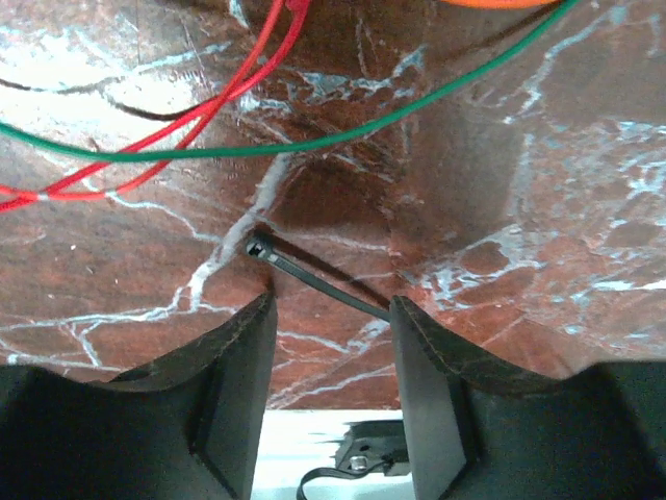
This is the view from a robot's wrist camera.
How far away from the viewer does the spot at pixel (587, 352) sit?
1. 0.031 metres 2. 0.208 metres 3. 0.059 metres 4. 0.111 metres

2.

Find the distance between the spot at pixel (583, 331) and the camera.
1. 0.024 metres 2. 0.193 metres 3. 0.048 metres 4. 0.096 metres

2.

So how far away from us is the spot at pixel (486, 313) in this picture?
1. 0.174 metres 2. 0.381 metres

1.

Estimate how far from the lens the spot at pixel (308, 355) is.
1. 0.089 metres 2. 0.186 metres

2.

